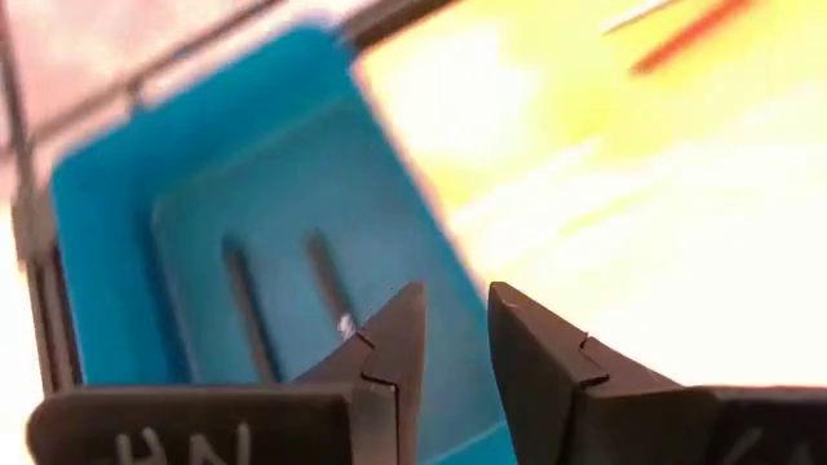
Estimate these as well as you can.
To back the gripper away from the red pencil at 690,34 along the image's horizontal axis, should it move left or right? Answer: left
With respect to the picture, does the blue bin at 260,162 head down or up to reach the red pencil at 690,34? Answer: up
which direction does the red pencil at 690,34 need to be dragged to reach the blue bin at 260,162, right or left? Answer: left
